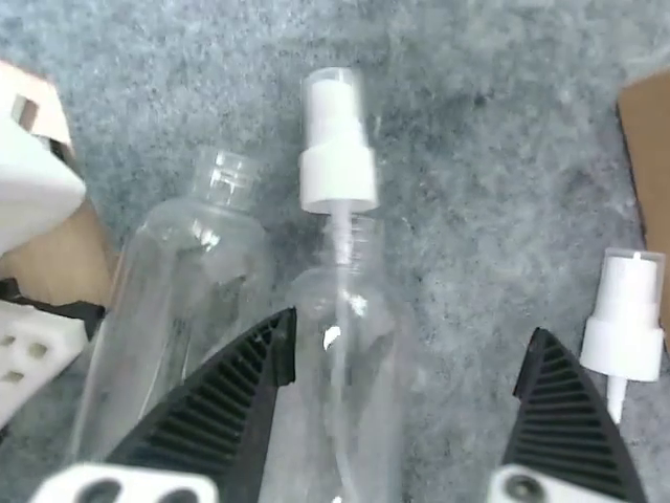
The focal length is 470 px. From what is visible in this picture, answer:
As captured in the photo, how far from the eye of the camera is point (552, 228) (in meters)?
0.165

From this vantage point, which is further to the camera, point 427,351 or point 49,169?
point 427,351

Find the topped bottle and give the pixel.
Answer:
[345,304]

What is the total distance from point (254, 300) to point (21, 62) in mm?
102

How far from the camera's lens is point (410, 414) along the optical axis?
0.534ft

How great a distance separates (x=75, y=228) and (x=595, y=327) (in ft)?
0.549

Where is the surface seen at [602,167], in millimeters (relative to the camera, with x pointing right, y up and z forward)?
(90, 30, 166)

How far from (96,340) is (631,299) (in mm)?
166

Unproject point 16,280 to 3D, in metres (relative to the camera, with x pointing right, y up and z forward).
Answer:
(-0.097, -0.008, 0.140)

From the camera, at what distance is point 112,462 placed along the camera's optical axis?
0.079 metres

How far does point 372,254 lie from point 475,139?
5.3 centimetres

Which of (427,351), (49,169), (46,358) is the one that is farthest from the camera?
(427,351)

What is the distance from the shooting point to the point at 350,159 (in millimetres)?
139

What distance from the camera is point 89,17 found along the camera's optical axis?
146 millimetres

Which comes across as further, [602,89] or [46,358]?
[602,89]

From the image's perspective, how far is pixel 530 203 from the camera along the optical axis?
0.164 m

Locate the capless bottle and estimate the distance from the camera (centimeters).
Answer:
(179, 304), 13.4 centimeters

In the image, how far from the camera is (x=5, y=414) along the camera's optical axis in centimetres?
12.8

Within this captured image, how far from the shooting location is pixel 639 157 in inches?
6.30
